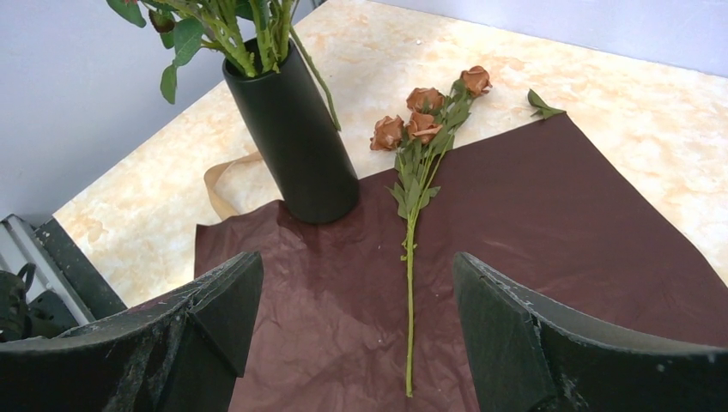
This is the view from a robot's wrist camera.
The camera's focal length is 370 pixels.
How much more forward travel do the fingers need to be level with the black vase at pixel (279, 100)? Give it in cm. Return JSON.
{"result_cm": 20.9}
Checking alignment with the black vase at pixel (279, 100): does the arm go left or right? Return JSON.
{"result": "left"}
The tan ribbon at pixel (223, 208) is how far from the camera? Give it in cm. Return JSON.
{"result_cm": 51.9}
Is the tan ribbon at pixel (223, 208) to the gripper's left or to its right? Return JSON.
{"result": "left"}
